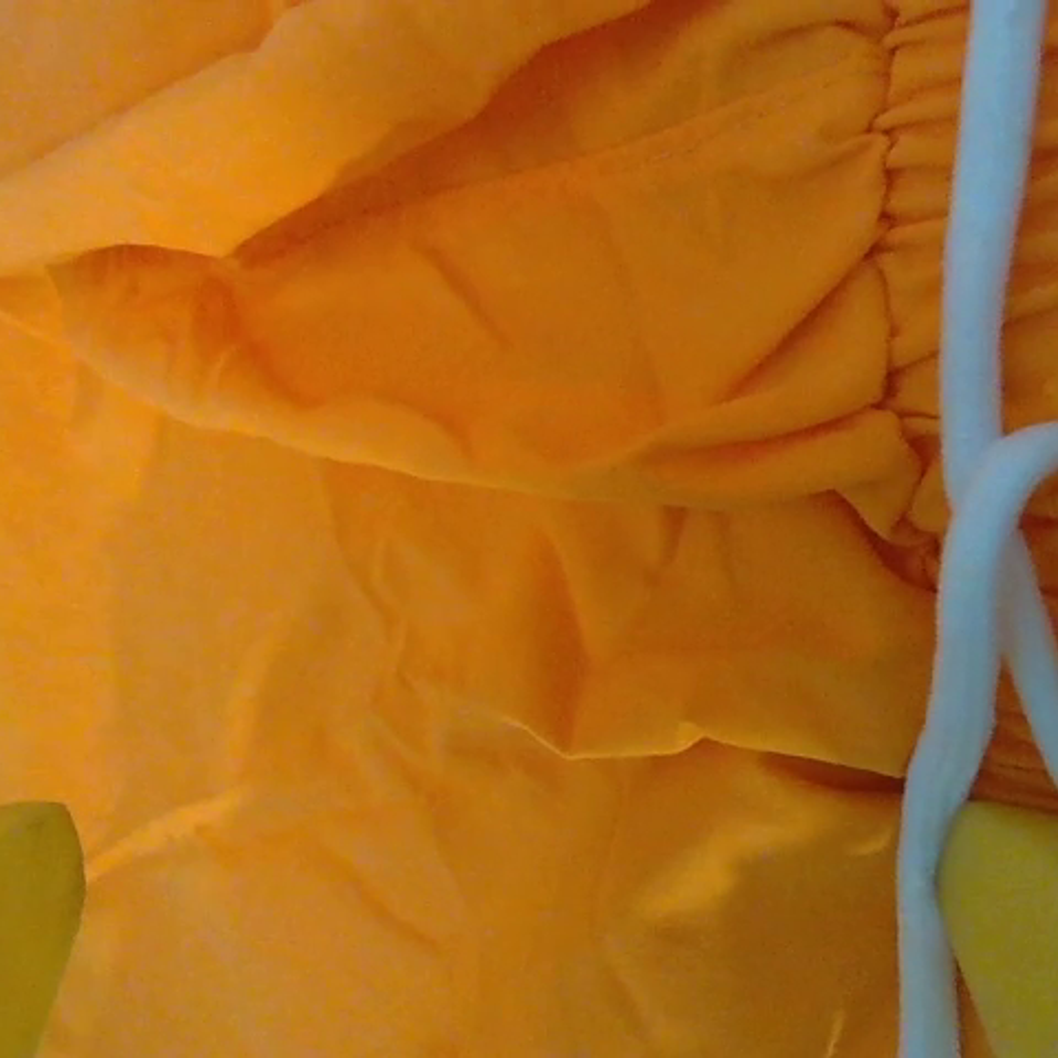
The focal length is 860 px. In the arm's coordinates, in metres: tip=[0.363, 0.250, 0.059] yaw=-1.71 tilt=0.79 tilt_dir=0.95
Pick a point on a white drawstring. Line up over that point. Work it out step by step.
White drawstring: at (995, 472)
Going straight down, the gripper lands at: (682, 754)
Error right in the image ≈ 0.038 m
Error up in the image ≈ 0.041 m
Image right, in the arm's axes = (cos(yaw), sin(yaw)) = (cos(-1.71), sin(-1.71)) = (-0.139, -0.990)
Image up, in the arm's axes = (-sin(yaw), cos(yaw)) = (0.990, -0.139)
Move = error right × image right + error up × image up = 0.038 × (-0.139, -0.990) + 0.041 × (0.990, -0.139) = (0.035, -0.043) m
Target = tip + move = (0.363, 0.250) + (0.035, -0.043) = (0.398, 0.207) m
Distance to move = √(0.035² + (-0.043)²) = 0.055 m
Lined up before the move (within 0.02 m)? 0.055 ≥ 0.02, so no
